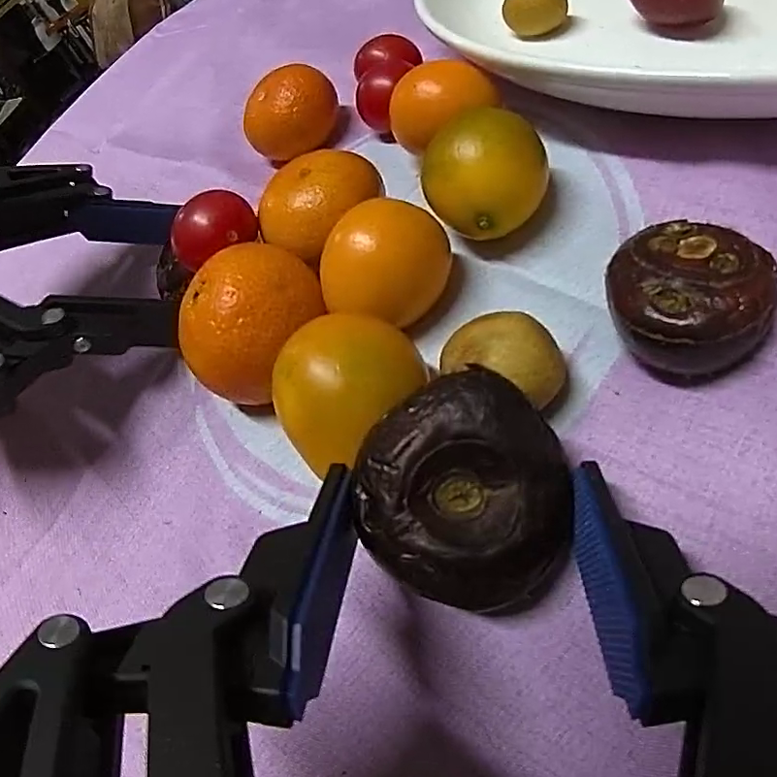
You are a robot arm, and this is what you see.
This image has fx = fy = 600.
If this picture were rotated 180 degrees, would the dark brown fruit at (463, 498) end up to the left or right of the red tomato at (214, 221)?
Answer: left
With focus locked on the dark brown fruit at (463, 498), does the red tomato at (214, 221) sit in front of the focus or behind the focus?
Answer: behind the focus
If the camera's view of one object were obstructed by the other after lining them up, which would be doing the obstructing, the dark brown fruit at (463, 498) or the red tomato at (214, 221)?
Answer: the dark brown fruit
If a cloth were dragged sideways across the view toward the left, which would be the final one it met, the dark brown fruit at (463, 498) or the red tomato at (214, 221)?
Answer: the red tomato
